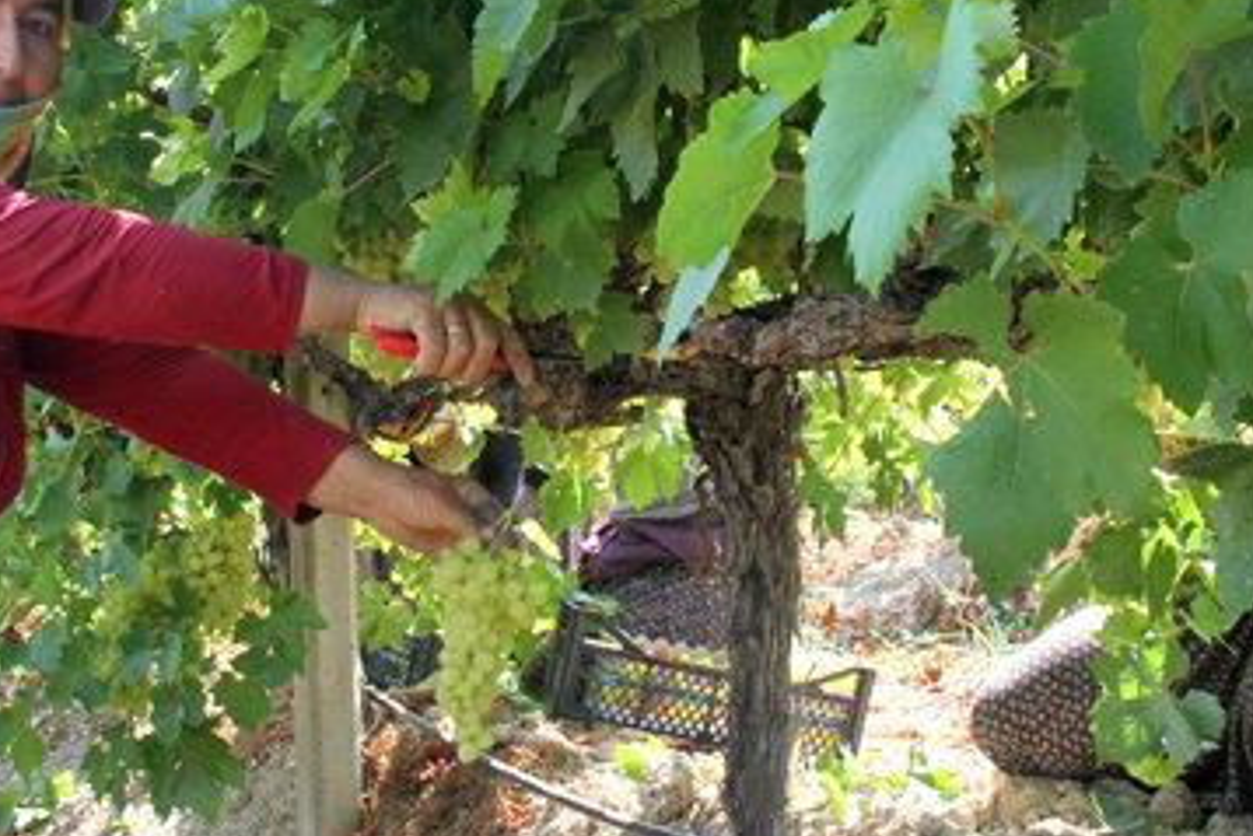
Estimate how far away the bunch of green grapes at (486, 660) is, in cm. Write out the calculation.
Edge pixels: (466, 548), (471, 757)
True size ≈ 28.9 cm
Size in the image = √((471 - 466)² + (757 - 548)²) = 209 px
Focal length ≈ 1880 px
Depth = focal length × true size / size in the image = 1880 × 28.9 / 209 = 260.0 cm
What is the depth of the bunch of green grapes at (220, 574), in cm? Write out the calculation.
Edge pixels: (222, 515), (227, 635)
True size ≈ 21.9 cm
Size in the image = √((227 - 222)² + (635 - 515)²) = 120 px
Depth = focal length × true size / size in the image = 1880 × 21.9 / 120 = 343.1 cm
